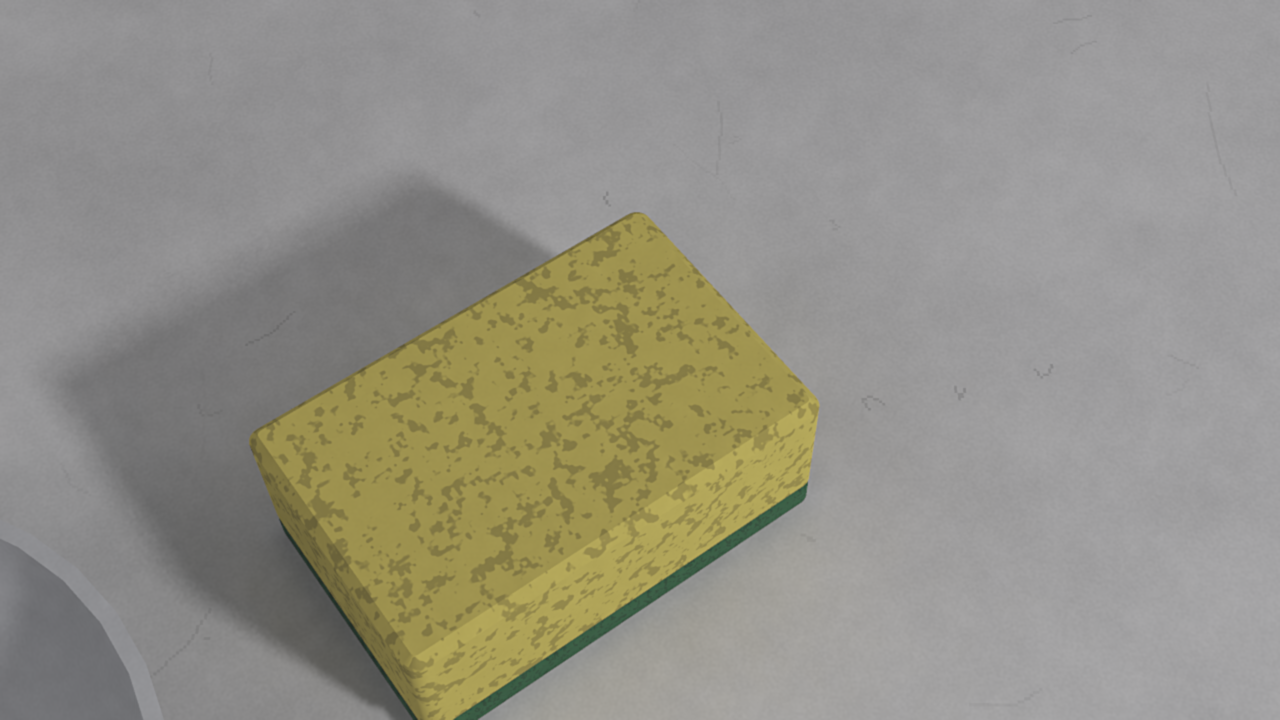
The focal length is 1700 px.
Which object has the greater depth, the point at [302, 644] or the point at [269, 3]?
Answer:
the point at [269, 3]
From where this photo was taken, how far away is the sponge located at [538, 468]?
Answer:
~29.8 cm
what depth is the point at [801, 62] at
Answer:
~39.7 cm
Of the point at [75, 677] and the point at [1019, 263], which sits deeper in the scene?
Answer:
the point at [1019, 263]
I want to know how far the point at [400, 135] is from the camera.
Answer:
~38.6 cm
Depth of the point at [357, 580] from the viewer?
Answer:
~28.6 cm
